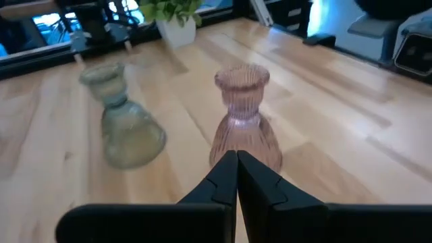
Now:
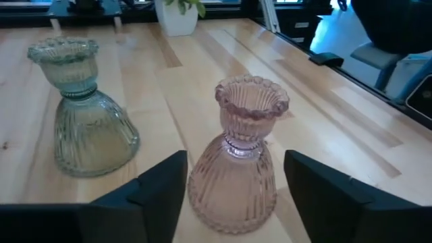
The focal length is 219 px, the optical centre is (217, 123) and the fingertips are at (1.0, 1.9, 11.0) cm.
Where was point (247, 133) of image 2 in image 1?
[244, 105]
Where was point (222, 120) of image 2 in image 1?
[224, 101]
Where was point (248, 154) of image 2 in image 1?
[251, 123]
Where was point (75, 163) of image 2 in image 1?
[121, 158]
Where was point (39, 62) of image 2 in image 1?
[88, 84]
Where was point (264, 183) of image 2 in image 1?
[267, 145]
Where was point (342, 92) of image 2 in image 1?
[336, 67]
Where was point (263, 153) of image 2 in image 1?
[262, 120]
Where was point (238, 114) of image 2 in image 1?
[233, 89]
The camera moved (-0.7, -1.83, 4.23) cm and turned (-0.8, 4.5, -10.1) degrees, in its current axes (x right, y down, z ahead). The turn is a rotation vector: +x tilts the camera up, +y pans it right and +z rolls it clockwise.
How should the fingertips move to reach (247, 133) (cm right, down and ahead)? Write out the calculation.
Same point in image 1: (244, 105)
Lens distortion: small
With the camera's turn undone = (244, 105) rotated by (0.8, -4.5, 10.1) degrees = (230, 106)
Disparity in y = 106 − 133 = -27 px
Pixels from centre = 106 − 123 = -17 px
Depth = (focal length × move down − pixels from centre × move ahead) / disparity = (219 × (-1.83) − (-17) × 4.23) / (-27) = (-400.77 − (-71.91)) / (-27) = -328.86 / (-27) = 12.2 cm
Right of the camera = (x − centre x) × depth / focal length = (247 − 217) × 12.2 / 219 = 1.7 cm
Down from the camera = (y − centre y) × depth / focal length = (133 − 123) × 12.2 / 219 = 0.6 cm
Offset = (right, down, depth) − fingertips = (1.7, 0.6, 12.2) − (1.0, 1.9, 11.0) = (0.7, -1.3, 1.2) cm
Between the fingers? no
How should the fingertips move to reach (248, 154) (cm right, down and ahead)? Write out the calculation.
Same point in image 1: (251, 123)
Lens distortion: small
With the camera's turn undone = (251, 123) rotated by (0.8, -4.5, 10.1) degrees = (233, 124)
Disparity in y = 124 − 154 = -30 px
Pixels from centre = 124 − 123 = 1 px
Depth = (focal length × move down − pixels from centre × move ahead) / disparity = (219 × (-1.83) − 1 × 4.23) / (-30) = (-400.77 − 4.23) / (-30) = -405 / (-30) = 13.5 cm
Right of the camera = (x − centre x) × depth / focal length = (248 − 217) × 13.5 / 219 = 1.9 cm
Down from the camera = (y − centre y) × depth / focal length = (154 − 123) × 13.5 / 219 = 1.9 cm
Offset = (right, down, depth) − fingertips = (1.9, 1.9, 13.5) − (1.0, 1.9, 11.0) = (0.9, 0.0, 2.5) cm
Between the fingers? no
